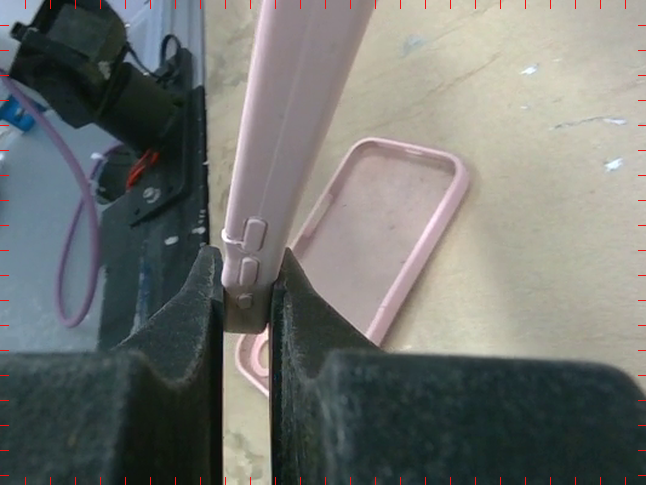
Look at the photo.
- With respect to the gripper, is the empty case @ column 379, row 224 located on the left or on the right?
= right
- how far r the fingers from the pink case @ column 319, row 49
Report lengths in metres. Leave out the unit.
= 0.089
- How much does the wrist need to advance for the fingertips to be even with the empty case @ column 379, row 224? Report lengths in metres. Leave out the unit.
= 0.084
